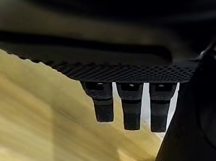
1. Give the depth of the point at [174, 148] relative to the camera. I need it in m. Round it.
0.06 m
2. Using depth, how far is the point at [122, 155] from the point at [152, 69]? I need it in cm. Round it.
50 cm
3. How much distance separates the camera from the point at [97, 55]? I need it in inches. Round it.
3 in
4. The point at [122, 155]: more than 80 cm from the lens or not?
nope
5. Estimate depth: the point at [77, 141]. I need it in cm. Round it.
42 cm
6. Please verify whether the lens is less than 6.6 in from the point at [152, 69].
yep
